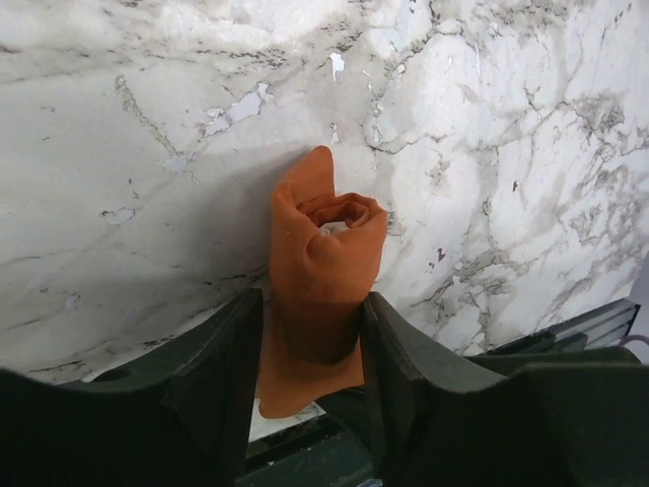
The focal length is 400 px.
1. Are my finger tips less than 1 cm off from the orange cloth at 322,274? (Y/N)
N
